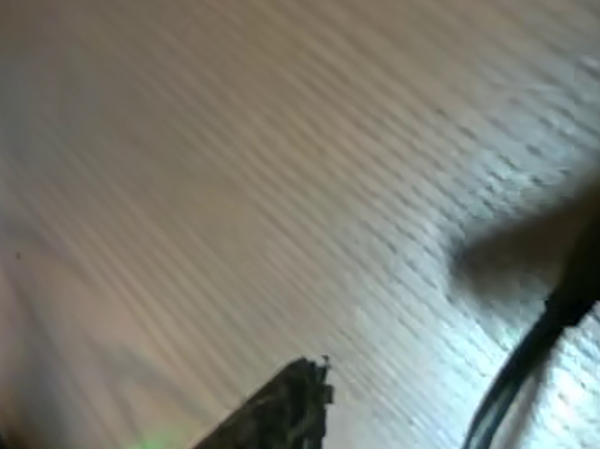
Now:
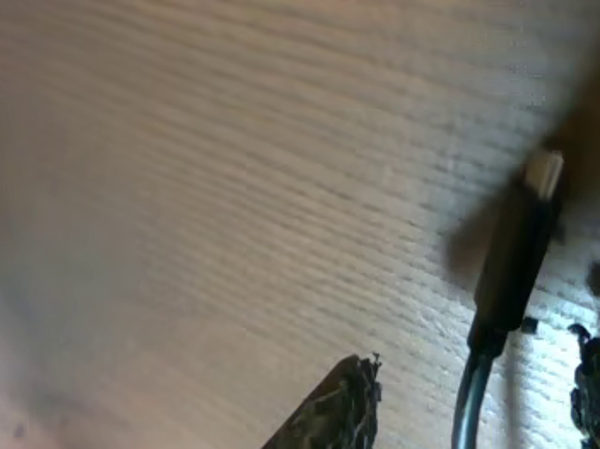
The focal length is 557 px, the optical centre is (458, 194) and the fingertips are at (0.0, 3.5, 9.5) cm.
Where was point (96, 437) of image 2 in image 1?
[47, 278]
